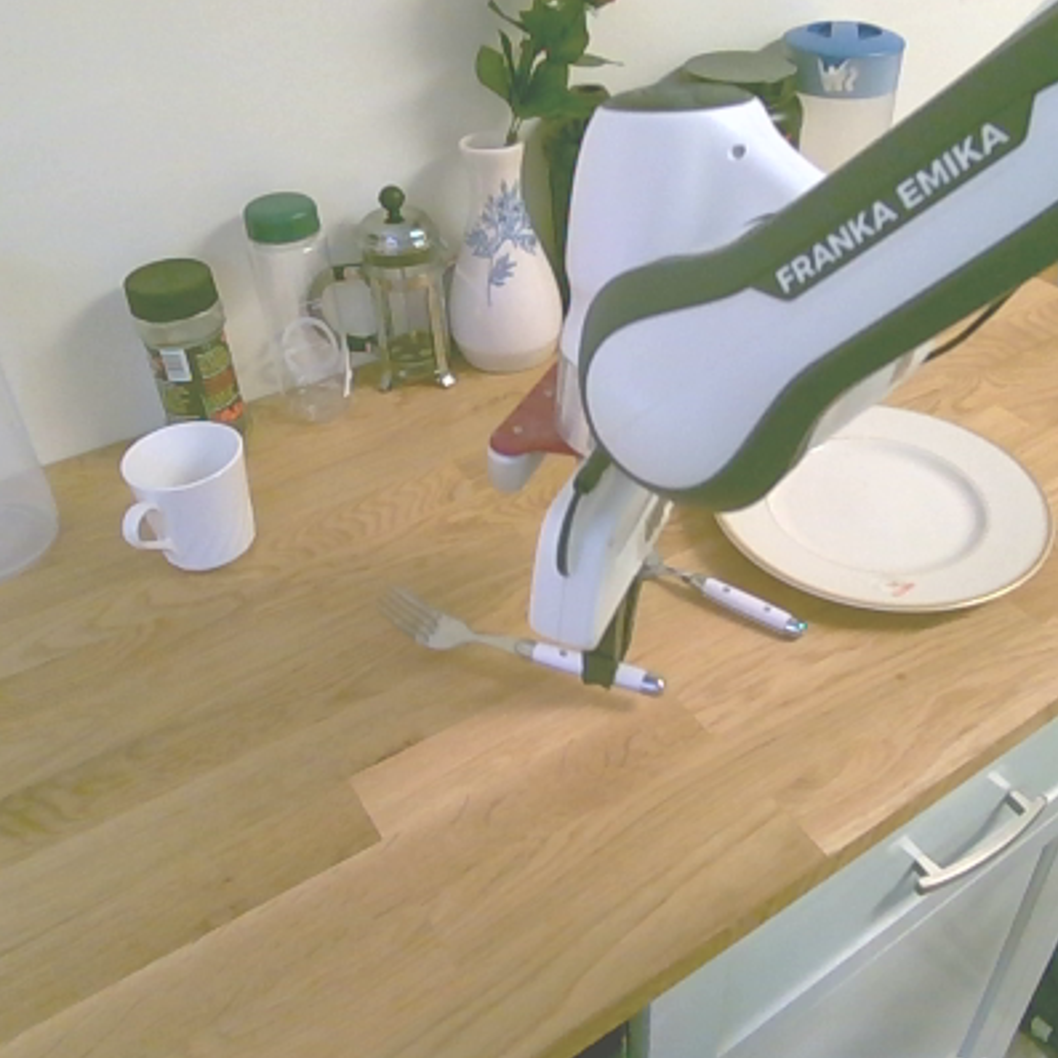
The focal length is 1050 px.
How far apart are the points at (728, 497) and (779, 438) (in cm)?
3.5
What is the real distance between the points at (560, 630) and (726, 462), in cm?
17.6
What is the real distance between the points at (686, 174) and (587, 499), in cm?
15.4
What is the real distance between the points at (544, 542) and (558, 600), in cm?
3.1
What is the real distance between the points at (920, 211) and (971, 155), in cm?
2.1
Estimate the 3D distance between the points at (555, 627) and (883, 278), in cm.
25.9
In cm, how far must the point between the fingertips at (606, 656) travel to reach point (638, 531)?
13.2
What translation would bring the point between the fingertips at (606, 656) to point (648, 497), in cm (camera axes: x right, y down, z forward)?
2.2, -10.1, -8.6
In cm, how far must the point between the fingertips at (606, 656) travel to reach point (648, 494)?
13.7
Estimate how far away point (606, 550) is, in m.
0.496
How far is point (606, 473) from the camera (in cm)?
51.5
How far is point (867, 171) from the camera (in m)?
0.317
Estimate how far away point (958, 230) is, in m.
0.308
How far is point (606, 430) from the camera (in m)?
0.397
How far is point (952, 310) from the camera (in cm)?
31.9
